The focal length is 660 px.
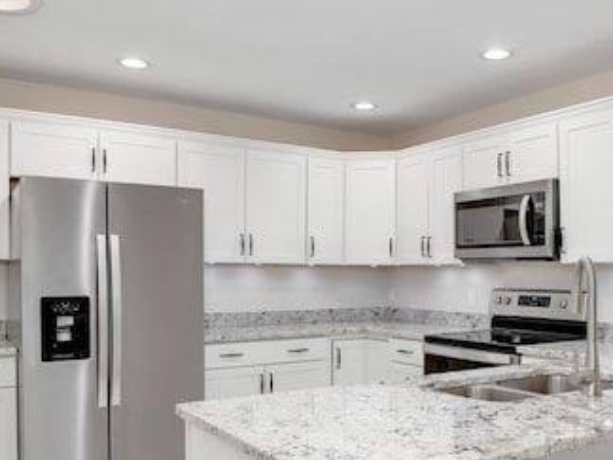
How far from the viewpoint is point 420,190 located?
452 centimetres

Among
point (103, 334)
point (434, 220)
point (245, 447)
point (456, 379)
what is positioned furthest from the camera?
point (434, 220)

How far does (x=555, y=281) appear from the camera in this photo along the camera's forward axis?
3.86 m

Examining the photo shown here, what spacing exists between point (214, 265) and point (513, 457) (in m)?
3.51

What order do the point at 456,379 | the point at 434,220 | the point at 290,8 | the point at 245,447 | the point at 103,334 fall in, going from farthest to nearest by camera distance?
the point at 434,220 → the point at 103,334 → the point at 290,8 → the point at 456,379 → the point at 245,447

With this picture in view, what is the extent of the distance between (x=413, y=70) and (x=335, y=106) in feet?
3.04

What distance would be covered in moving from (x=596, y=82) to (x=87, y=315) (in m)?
3.04

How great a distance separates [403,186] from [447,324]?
1031 millimetres

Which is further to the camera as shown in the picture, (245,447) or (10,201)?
(10,201)

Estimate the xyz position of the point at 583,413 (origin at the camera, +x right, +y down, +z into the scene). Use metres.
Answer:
(0.71, 0.47, 1.62)

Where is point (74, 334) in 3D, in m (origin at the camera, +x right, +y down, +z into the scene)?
(-1.16, 0.54, 3.46)

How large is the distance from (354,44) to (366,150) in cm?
214

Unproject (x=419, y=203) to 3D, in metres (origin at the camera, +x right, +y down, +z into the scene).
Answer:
(0.78, -0.18, 4.53)

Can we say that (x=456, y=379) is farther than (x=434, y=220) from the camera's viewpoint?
No

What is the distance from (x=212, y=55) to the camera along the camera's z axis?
11.8 feet

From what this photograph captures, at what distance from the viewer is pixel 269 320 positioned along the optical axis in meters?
4.87

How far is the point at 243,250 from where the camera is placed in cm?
445

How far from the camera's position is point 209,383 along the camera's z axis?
3.98 meters

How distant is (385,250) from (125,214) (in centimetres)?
190

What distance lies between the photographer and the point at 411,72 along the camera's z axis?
3.79 m

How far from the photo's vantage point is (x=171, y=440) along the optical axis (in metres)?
3.65

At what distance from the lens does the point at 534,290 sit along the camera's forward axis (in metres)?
3.95

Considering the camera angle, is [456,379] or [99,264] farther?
[99,264]
